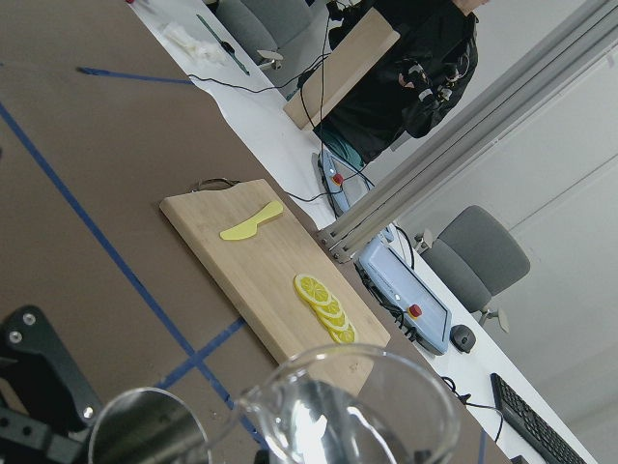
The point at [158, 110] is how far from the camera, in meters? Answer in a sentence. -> From where the picture was taken, the point at [158, 110] is about 0.678 m away.
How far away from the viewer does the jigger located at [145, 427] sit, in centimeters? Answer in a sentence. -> The jigger located at [145, 427] lies at roughly 20.3 cm from the camera.
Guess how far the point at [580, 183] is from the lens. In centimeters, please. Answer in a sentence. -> The point at [580, 183] has a depth from the camera of 229.6 cm.
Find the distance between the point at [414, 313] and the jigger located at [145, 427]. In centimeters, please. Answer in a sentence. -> From the point at [414, 313] to the jigger located at [145, 427] it is 87.7 cm.
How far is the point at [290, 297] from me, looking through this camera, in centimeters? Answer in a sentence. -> The camera is separated from the point at [290, 297] by 57.8 cm.
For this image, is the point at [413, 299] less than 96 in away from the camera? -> Yes.
